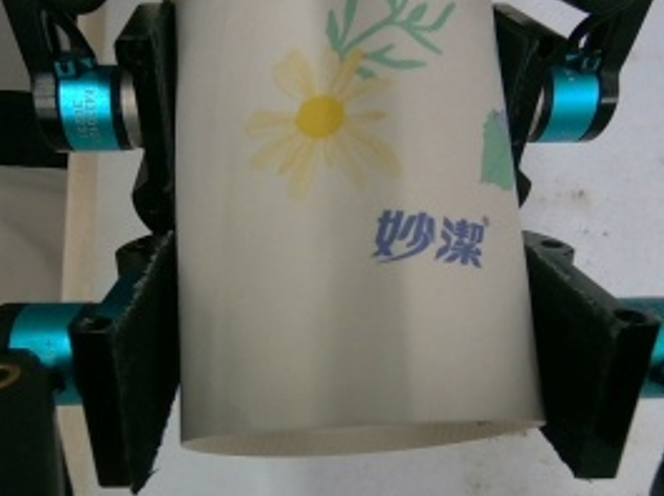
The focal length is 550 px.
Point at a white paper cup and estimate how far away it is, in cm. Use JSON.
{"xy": [359, 344], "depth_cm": 5.8}
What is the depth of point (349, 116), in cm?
6.3
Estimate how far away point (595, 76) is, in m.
0.107
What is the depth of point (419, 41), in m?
0.064
